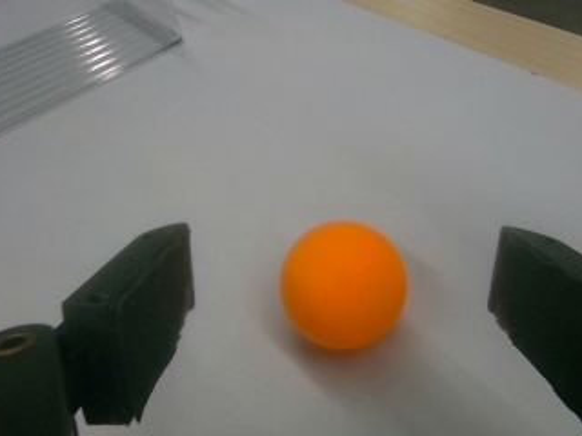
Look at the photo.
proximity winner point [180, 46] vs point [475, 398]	Point [475, 398]
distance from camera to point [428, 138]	19 cm
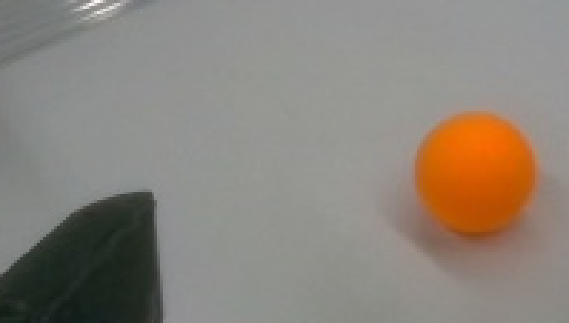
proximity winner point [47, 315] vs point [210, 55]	Point [47, 315]
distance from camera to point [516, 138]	20 cm
